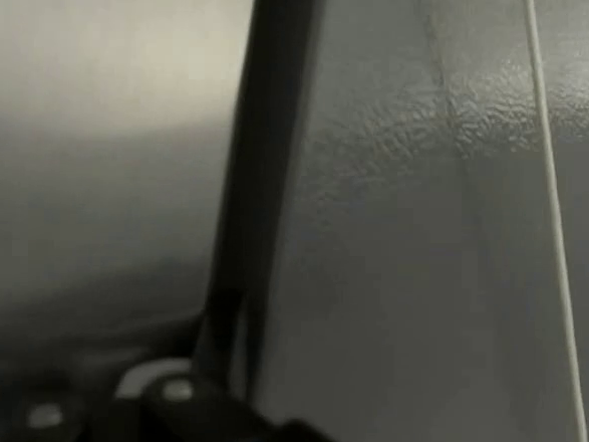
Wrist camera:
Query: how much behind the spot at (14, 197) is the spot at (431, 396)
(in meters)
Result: 0.077 meters more distance.
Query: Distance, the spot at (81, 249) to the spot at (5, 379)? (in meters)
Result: I'd say 0.024 meters.
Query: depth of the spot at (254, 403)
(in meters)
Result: Its depth is about 0.160 meters.
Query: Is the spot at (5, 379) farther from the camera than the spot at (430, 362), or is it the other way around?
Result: That would be the spot at (430, 362).
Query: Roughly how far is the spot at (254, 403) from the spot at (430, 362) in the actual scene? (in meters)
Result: About 0.057 meters, straight-line.
